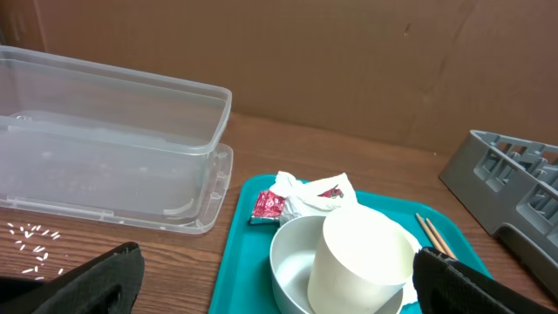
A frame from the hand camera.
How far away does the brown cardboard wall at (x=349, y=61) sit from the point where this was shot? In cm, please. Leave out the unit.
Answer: 55.6
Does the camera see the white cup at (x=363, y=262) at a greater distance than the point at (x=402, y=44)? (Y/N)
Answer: N.
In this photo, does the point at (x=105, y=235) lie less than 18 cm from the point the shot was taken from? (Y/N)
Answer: N.
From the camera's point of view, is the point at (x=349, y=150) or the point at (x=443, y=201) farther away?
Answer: point at (x=349, y=150)
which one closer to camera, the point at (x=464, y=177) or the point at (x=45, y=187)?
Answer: point at (x=45, y=187)
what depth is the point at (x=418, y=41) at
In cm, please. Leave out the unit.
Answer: 53.3
